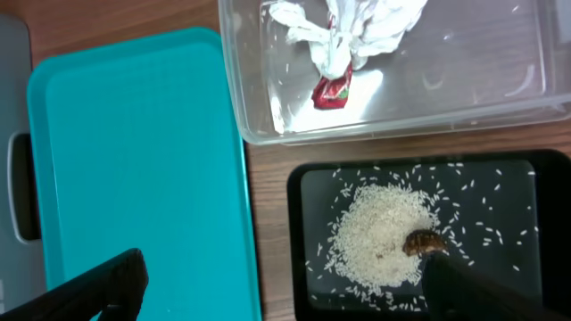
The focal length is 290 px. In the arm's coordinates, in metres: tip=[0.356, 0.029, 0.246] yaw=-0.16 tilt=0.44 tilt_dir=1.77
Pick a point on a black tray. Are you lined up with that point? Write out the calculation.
Black tray: at (530, 195)
Going straight down, the gripper lands at: (318, 184)
Error right in the image ~ 0.222 m
Error up in the image ~ -0.007 m
Image right, in the arm's axes = (cos(yaw), sin(yaw)) = (cos(-0.16), sin(-0.16)) = (0.987, -0.159)
Image up, in the arm's axes = (-sin(yaw), cos(yaw)) = (0.159, 0.987)
Move = error right * image right + error up * image up = 0.222 * (0.987, -0.159) + (-0.007) * (0.159, 0.987) = (0.218, -0.042) m
Target = tip + move = (0.356, 0.029) + (0.218, -0.042) = (0.574, -0.013) m
Distance to move = sqrt(0.218**2 + (-0.042)**2) = 0.222 m
Lined up (within 0.02 m)? 0.222 >= 0.02, so no
